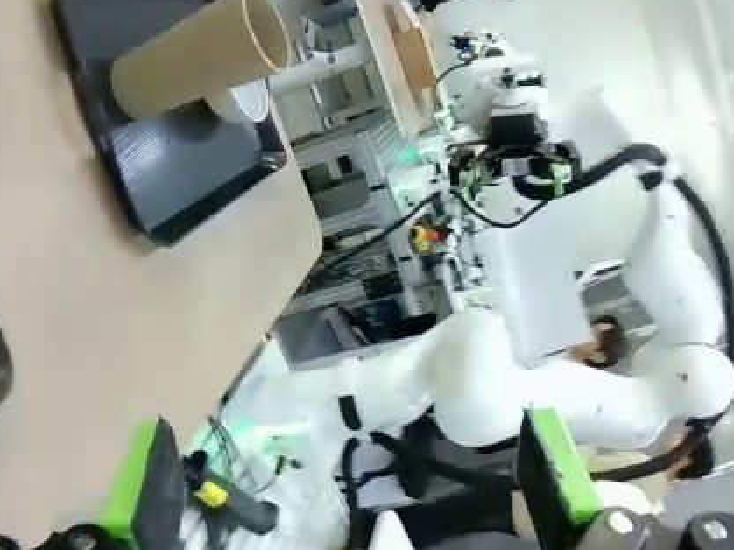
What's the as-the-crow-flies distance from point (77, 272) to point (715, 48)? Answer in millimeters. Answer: 3983mm
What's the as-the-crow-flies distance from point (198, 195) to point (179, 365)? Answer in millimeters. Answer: 201mm
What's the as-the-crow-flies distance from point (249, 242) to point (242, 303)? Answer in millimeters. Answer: 93mm
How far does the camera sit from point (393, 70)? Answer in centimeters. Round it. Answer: 233cm
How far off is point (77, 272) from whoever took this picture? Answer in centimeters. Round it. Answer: 47cm
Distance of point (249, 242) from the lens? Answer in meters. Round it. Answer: 0.78m
